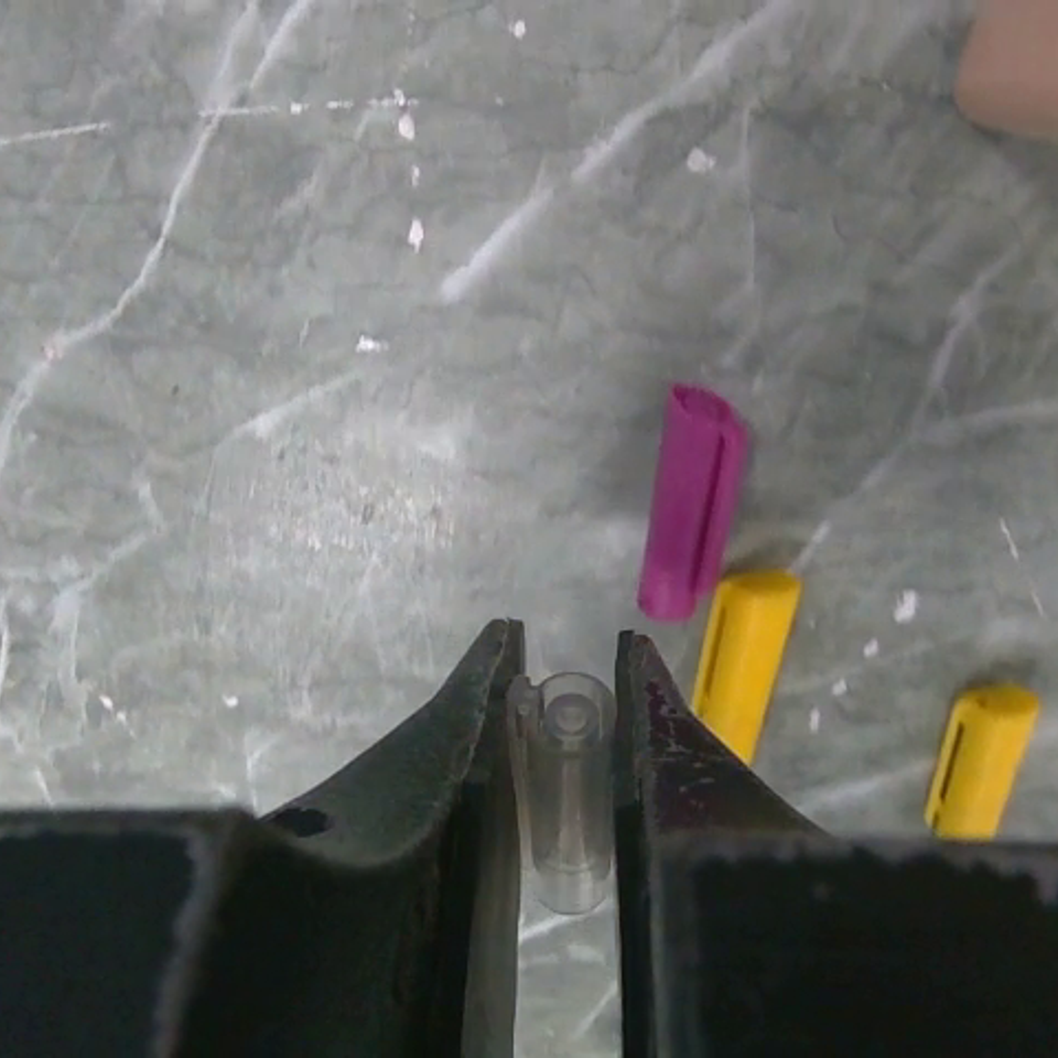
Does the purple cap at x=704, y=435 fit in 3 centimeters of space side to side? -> yes
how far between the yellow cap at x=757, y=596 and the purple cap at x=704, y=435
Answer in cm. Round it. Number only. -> 3
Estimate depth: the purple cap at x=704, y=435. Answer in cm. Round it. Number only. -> 16
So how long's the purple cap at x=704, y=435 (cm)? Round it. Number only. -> 4
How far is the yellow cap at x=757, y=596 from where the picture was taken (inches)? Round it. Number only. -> 7
